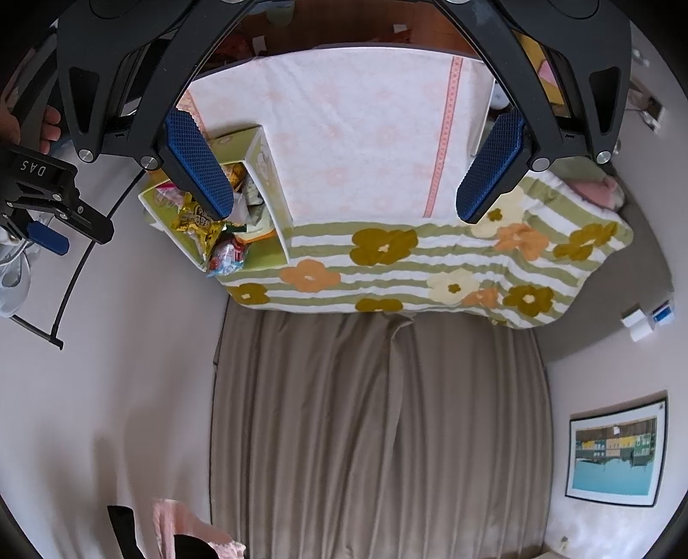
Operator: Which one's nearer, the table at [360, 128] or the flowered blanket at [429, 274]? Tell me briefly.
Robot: Going with the table.
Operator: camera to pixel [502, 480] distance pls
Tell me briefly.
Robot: 1.14 meters or so.
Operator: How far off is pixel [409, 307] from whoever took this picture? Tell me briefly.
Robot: It's about 1.45 meters away.
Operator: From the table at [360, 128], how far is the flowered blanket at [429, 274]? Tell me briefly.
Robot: 0.88 meters or so.
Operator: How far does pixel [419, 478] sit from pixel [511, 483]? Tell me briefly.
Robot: My estimate is 0.64 meters.
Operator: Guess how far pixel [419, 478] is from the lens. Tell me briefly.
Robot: Depth: 1.23 meters.
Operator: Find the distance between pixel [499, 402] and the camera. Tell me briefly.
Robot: I'd say 1.39 meters.
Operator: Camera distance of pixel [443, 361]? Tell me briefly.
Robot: I'd say 1.53 meters.
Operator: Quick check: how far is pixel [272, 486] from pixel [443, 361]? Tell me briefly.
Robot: I get 1.30 meters.
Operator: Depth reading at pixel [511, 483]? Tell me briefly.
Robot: Roughly 1.08 meters.
